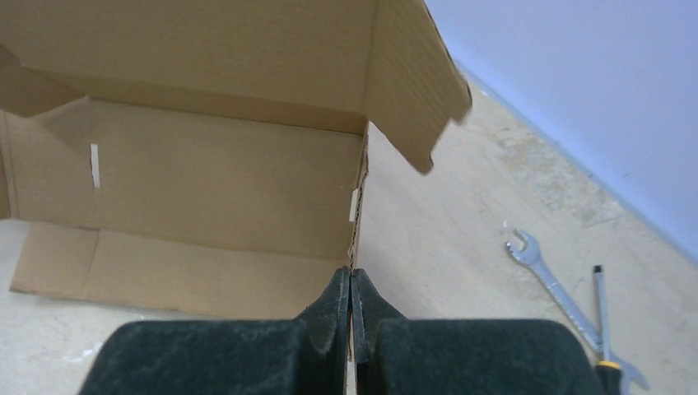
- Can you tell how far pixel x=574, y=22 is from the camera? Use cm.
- About 38.5 centimetres
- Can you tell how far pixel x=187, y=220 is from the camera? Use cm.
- About 24.5 centimetres
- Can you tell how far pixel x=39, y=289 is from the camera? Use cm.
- About 23.8 centimetres
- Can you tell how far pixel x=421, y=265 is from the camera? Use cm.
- About 31.9 centimetres
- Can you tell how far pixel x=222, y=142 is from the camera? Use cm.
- About 22.5 centimetres
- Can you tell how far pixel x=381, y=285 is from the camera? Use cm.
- About 30.1 centimetres
